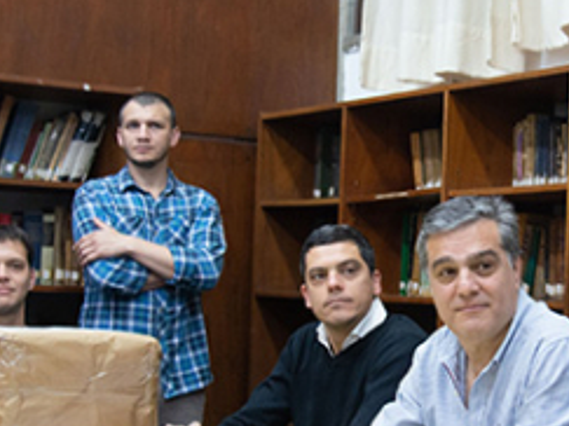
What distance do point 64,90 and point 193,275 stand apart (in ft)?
3.38

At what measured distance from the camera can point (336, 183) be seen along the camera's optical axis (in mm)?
5390

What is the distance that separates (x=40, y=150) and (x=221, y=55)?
0.98 m

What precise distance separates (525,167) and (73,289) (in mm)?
1845

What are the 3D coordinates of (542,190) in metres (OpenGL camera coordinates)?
(0.81, 0.07, -4.10)

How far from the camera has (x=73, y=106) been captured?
17.8 ft

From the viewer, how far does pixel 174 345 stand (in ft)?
15.2

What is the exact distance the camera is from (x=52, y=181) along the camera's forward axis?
5.18 metres

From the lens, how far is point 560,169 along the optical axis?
4260mm

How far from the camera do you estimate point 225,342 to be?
222 inches

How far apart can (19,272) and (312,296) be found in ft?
3.64

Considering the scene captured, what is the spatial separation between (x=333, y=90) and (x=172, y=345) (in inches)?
71.4

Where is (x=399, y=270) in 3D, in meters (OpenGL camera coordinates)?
(0.44, -0.22, -5.02)

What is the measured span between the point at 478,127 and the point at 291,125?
1.32 m

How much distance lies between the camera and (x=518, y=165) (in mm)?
4428

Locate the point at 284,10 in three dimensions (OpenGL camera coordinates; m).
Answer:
(0.00, 0.90, -5.91)

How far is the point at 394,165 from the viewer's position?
5085 millimetres

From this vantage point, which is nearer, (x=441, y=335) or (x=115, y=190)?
(x=441, y=335)

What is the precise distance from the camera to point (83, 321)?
4626mm

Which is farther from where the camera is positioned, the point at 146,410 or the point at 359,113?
the point at 359,113
